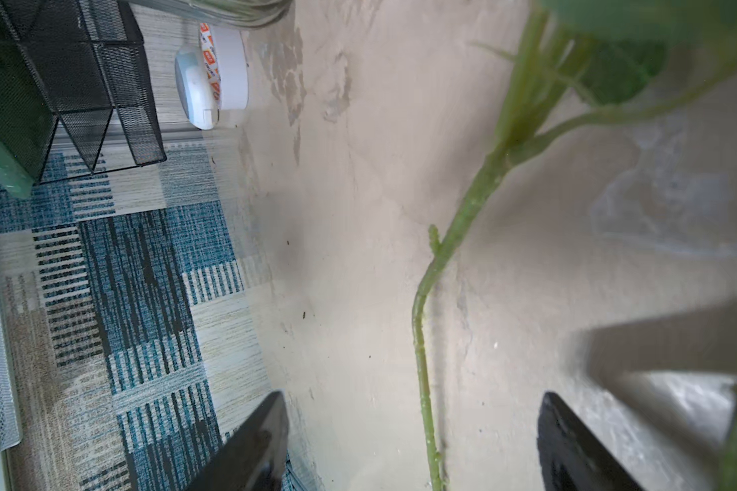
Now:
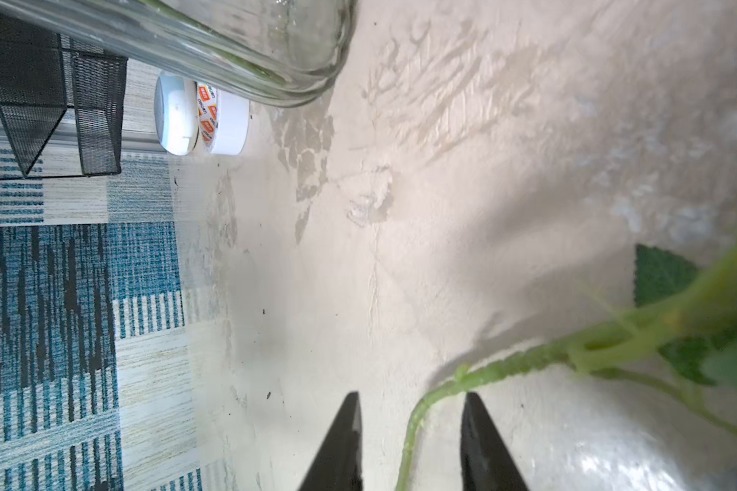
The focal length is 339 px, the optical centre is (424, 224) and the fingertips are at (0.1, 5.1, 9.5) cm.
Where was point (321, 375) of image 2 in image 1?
[333, 274]
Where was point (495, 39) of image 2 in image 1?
out of view
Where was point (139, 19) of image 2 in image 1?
out of view
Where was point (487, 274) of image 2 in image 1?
[423, 111]
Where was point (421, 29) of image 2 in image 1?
out of view
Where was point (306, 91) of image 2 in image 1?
[271, 3]
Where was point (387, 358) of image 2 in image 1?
[371, 233]
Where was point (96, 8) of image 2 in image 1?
out of view
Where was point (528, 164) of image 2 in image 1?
out of view
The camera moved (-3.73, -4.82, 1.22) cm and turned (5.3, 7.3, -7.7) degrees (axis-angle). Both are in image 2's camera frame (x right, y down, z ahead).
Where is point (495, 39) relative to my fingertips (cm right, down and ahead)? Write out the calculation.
In image 1: out of view, so can't triangulate
Depth by eye ≈ 12.0 cm
Right of the camera ≈ 2.5 cm
Down from the camera ≈ -6.1 cm
Offset = (right, down, depth) - fingertips = (2.5, -6.1, 12.0) - (0.1, 5.1, 9.5) = (2.4, -11.2, 2.5) cm
Between the fingers? no
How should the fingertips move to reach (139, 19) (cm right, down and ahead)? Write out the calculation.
In image 1: out of view, so can't triangulate
Depth by eye ≈ 14.9 cm
Right of the camera ≈ -12.6 cm
Down from the camera ≈ -8.4 cm
Offset = (right, down, depth) - fingertips = (-12.6, -8.4, 14.9) - (0.1, 5.1, 9.5) = (-12.7, -13.5, 5.4) cm
Between the fingers? no
